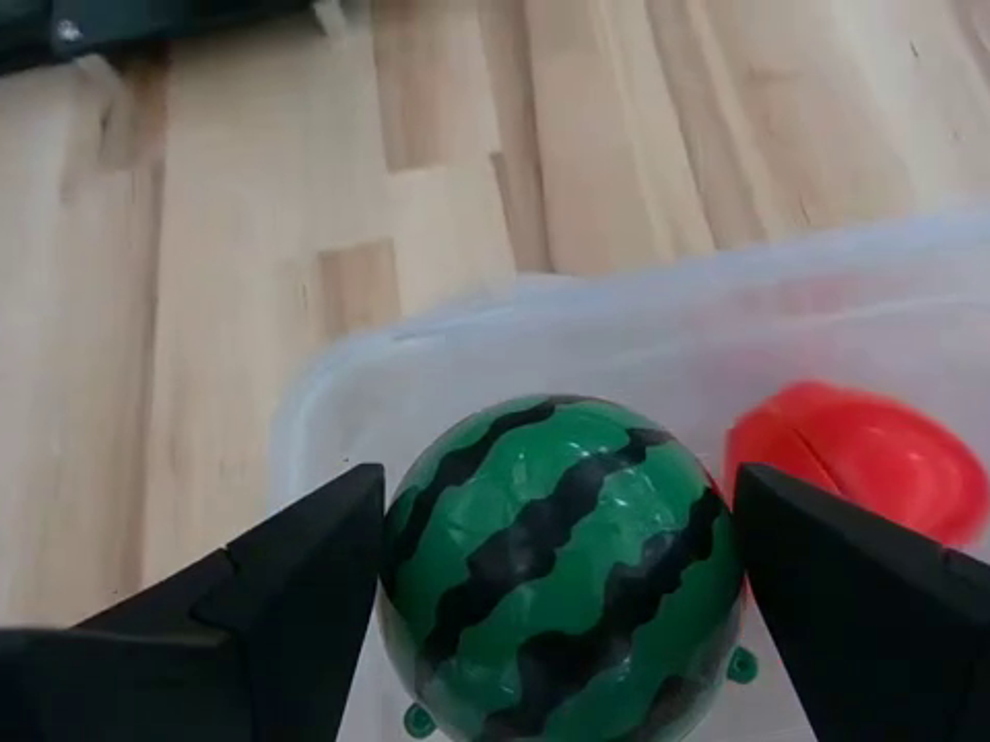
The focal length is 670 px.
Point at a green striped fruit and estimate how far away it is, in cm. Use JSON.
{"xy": [562, 576], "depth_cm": 8.7}
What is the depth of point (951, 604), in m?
0.063
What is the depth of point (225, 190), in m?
0.268
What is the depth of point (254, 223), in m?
0.260
